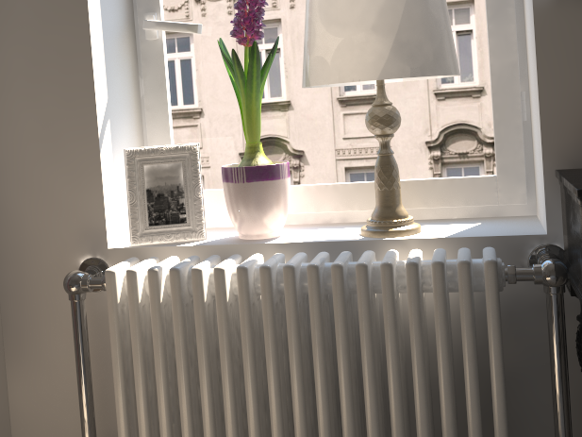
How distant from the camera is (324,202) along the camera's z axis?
2023mm

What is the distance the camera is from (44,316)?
77.0 inches

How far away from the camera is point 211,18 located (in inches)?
79.8

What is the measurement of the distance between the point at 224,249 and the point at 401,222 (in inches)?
15.2

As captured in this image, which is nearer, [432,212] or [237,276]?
[237,276]

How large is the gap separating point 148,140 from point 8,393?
2.28 feet

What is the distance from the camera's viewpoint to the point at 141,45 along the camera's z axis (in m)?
2.06

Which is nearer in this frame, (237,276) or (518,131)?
(237,276)

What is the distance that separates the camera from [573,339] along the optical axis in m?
1.71

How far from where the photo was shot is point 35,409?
6.54 feet

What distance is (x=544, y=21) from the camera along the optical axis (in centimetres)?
163

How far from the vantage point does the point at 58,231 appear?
6.29 ft

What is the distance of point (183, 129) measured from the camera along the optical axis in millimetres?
2083

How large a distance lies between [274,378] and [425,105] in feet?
2.39

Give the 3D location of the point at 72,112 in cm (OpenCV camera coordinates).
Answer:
(-50, -24, 187)

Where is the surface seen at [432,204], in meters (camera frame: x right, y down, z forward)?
(0.33, -0.03, 1.97)

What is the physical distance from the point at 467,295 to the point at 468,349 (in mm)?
101

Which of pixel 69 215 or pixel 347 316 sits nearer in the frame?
pixel 347 316

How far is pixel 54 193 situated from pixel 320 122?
652mm

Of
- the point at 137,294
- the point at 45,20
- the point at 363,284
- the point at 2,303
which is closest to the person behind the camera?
the point at 363,284

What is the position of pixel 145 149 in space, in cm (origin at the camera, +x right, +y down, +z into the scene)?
(-34, -16, 191)

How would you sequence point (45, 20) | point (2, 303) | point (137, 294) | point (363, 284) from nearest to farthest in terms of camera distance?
point (363, 284)
point (137, 294)
point (45, 20)
point (2, 303)

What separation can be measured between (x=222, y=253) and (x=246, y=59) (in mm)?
439
